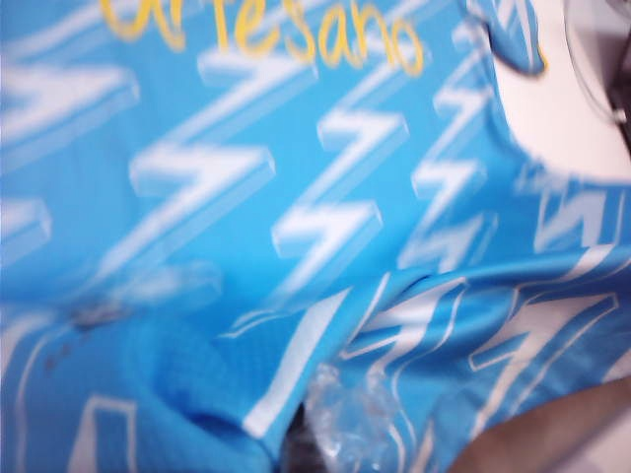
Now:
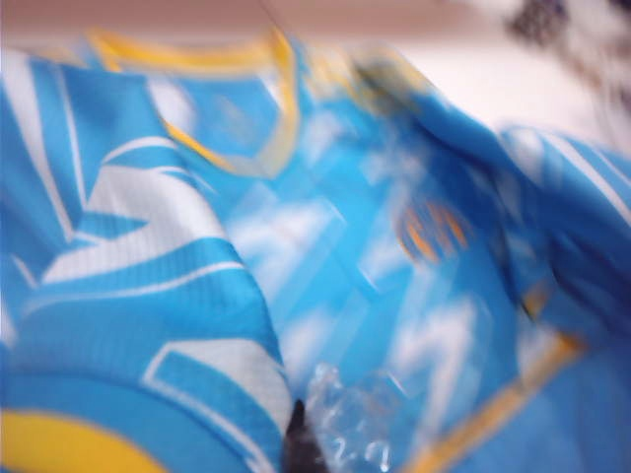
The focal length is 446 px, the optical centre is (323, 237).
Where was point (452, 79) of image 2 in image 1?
out of view
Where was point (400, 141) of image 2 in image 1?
out of view
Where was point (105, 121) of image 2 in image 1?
out of view
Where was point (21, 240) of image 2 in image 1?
out of view
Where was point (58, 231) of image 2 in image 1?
out of view
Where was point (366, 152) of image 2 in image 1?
out of view
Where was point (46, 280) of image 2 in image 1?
out of view
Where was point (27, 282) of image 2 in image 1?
out of view
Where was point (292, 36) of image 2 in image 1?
out of view
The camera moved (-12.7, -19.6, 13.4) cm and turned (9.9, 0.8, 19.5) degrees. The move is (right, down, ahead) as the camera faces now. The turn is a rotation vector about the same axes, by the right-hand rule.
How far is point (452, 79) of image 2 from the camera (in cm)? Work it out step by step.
Same point in image 1: out of view, so can't triangulate
Depth by eye ≈ 50.1 cm
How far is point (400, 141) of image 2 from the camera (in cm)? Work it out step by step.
Same point in image 1: out of view, so can't triangulate
Depth by eye ≈ 37.2 cm
